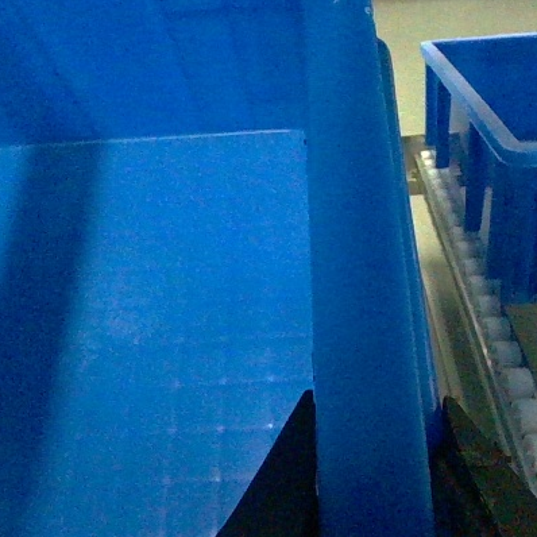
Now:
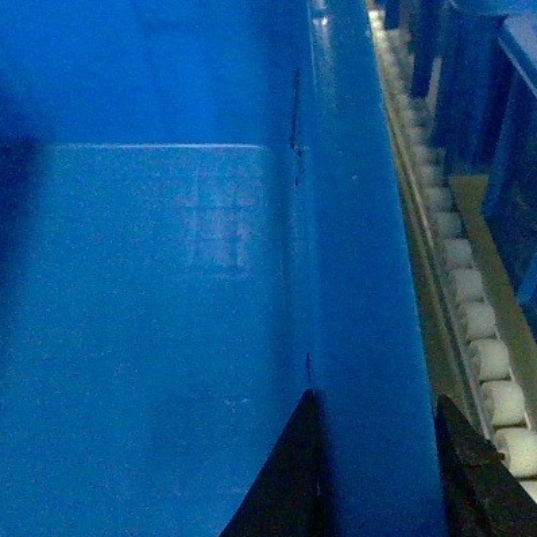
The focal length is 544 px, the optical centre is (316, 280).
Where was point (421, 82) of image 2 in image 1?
[474, 219]
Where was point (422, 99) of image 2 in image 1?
[475, 232]
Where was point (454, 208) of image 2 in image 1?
[512, 338]
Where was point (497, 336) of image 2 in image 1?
out of view
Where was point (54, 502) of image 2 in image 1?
out of view
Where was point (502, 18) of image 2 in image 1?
out of view
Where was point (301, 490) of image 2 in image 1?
on the gripper
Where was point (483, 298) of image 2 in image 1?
out of view
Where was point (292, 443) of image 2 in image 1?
on the gripper
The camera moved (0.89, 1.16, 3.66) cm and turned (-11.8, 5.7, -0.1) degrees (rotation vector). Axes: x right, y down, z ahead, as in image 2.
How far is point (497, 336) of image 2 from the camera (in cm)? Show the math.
Match in image 1: out of view, so can't triangulate
Estimated depth: about 39.7 cm
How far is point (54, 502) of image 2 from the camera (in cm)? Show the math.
Match in image 1: out of view, so can't triangulate
Estimated depth: about 22.0 cm
